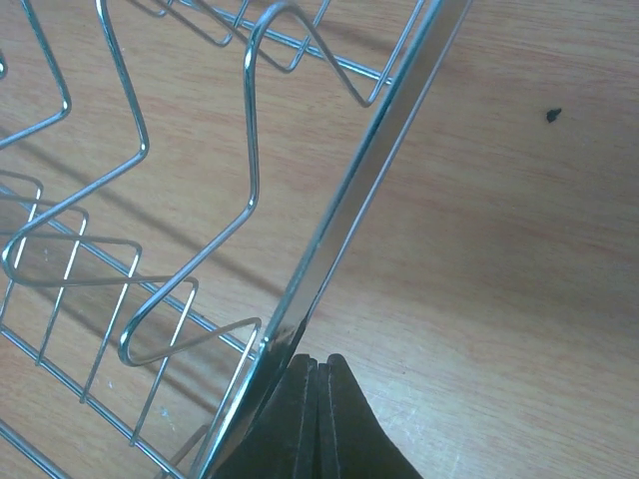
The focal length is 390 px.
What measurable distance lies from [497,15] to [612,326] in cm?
12.1

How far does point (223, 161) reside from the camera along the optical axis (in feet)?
0.59

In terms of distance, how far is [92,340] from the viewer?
0.20 metres

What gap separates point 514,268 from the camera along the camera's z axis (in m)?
0.15

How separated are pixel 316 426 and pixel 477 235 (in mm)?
109

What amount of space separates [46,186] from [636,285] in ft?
0.89

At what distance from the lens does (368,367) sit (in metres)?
0.16

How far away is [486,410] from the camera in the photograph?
0.15 meters

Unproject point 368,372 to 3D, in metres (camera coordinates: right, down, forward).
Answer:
(0.022, 0.056, 0.162)

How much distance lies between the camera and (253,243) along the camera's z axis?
0.17 meters

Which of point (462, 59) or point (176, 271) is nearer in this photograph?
point (462, 59)

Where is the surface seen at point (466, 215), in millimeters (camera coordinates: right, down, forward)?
(57, -8, 150)

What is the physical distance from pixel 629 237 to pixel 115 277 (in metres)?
0.22

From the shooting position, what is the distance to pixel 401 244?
0.516 ft

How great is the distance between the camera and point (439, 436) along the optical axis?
0.505 feet

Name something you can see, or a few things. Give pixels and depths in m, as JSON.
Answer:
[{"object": "tines", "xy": [250, 150], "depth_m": 0.173}]

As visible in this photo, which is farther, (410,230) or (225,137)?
(225,137)

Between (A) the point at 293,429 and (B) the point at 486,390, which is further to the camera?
(B) the point at 486,390
